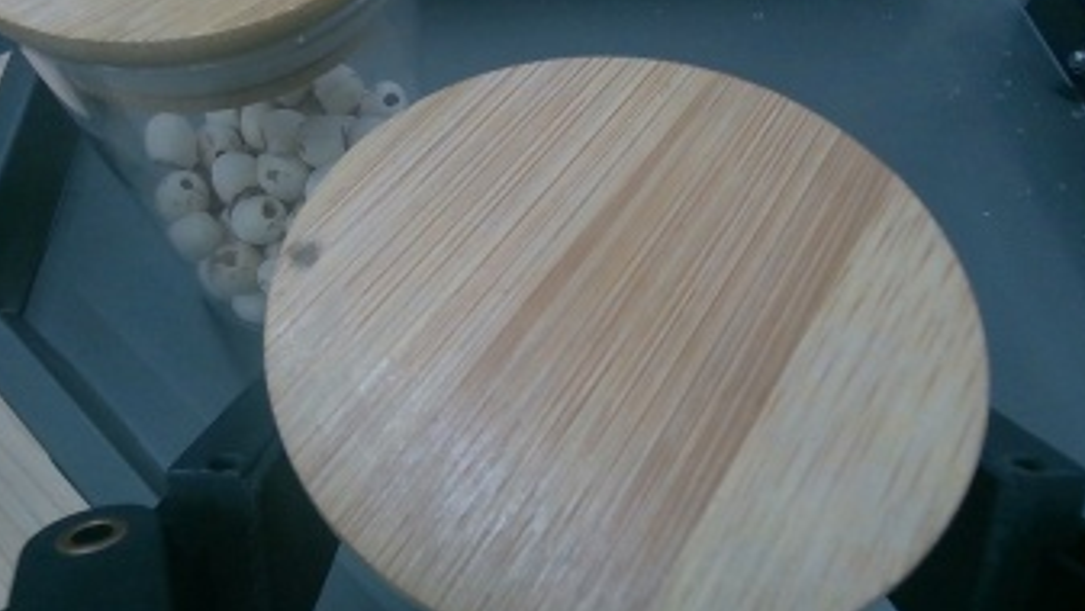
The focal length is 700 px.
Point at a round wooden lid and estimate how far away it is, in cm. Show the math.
Location: (626, 332)
Edges: (267, 314), (984, 417)
Apparent span = √((984 − 267)² + (417 − 314)²) = 724 px
True span ≈ 5.4 cm
Depth = focal length × true span ÷ apparent span = 700 × 5.4 ÷ 724 = 5.2 cm
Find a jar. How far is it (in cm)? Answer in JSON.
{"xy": [223, 56], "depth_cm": 8.9}
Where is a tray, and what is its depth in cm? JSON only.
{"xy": [906, 49], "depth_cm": 20.7}
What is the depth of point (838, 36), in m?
0.21
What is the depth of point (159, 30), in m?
0.09
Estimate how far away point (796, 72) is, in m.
0.20
